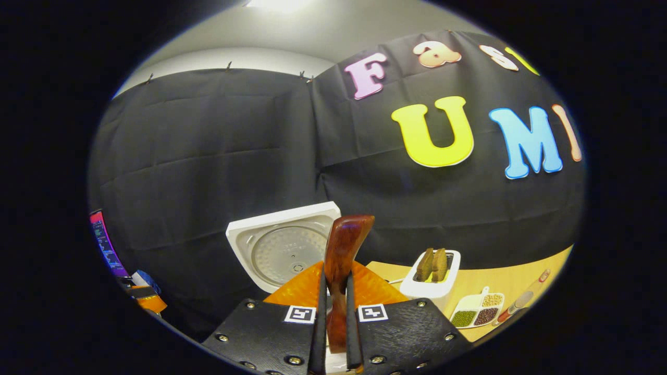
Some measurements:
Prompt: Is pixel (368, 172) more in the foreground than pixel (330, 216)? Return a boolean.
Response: false

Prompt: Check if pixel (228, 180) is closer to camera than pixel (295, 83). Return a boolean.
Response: true

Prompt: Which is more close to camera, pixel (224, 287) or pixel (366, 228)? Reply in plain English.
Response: Pretty sure it's pixel (366, 228).

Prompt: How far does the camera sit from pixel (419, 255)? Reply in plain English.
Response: About 68.7 cm.

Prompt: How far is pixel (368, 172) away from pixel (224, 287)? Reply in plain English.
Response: Best guess: 100.4 cm.

